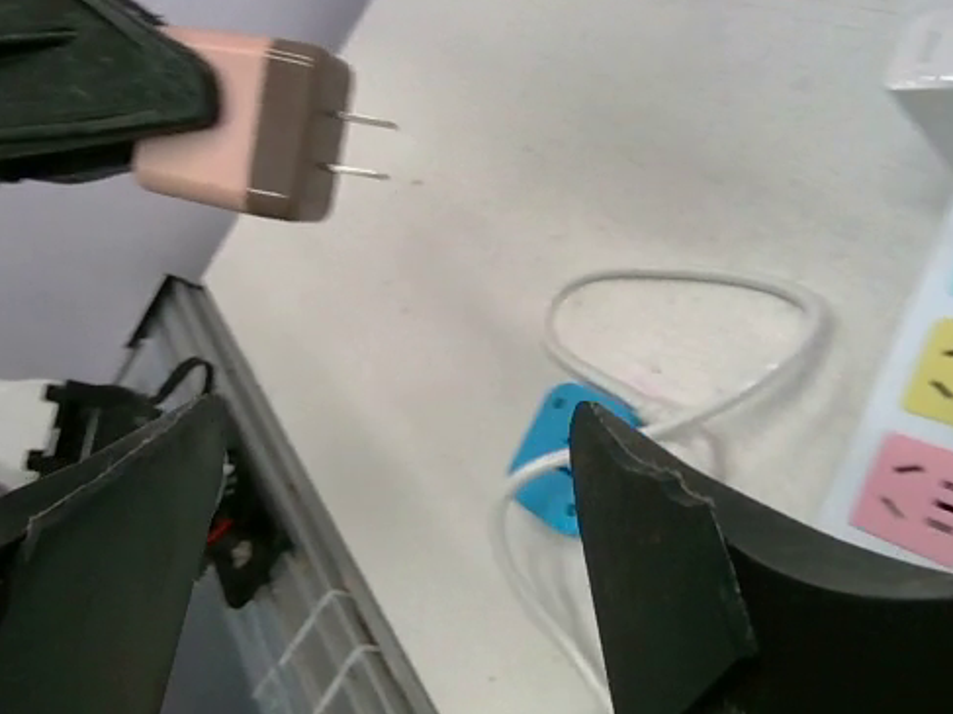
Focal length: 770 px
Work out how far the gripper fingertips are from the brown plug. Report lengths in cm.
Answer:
7.1
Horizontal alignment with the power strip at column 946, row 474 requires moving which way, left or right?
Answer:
right
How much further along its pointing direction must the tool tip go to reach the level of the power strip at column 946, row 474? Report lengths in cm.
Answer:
3.5
